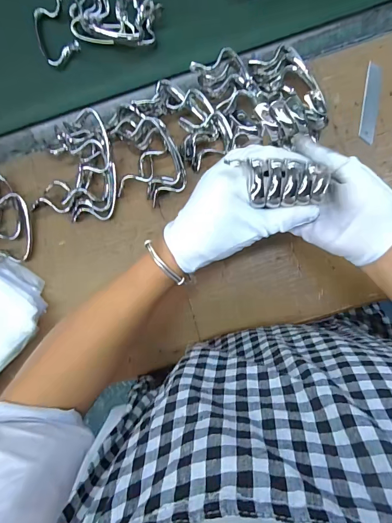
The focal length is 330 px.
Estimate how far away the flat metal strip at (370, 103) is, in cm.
41.9
